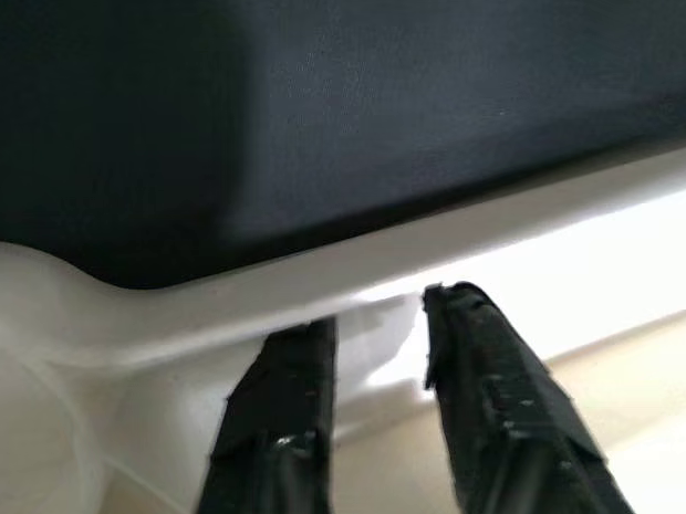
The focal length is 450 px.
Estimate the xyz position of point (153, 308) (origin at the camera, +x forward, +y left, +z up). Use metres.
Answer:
(0.077, 0.032, -0.009)

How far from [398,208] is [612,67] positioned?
0.067 meters

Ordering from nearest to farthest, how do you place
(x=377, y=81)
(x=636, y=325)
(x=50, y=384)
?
(x=50, y=384), (x=377, y=81), (x=636, y=325)

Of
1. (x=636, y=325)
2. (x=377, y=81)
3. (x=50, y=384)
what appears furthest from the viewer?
(x=636, y=325)

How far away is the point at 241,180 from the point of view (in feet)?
0.336

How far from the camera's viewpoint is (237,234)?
10.7 centimetres

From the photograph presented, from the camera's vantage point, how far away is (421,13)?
0.100 m

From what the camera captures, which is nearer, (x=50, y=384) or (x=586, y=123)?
(x=50, y=384)

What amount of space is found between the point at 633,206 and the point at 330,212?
64 mm

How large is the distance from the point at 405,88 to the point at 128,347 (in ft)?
0.261

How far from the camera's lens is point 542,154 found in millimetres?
122

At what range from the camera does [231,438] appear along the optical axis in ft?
0.210

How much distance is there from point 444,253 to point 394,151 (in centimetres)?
3.6

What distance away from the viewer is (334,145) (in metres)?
0.105

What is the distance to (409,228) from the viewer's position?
89mm

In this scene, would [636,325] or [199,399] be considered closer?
[199,399]

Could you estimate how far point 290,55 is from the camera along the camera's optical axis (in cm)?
9.6

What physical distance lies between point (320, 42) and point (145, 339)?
7.0 centimetres

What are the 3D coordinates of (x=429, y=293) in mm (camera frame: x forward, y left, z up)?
(87, -17, -7)

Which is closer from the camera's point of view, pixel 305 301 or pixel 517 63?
pixel 305 301

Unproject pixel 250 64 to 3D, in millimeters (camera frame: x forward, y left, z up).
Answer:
(95, 19, 40)

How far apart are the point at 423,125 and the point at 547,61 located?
3.6 cm

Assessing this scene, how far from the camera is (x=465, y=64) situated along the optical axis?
107 millimetres
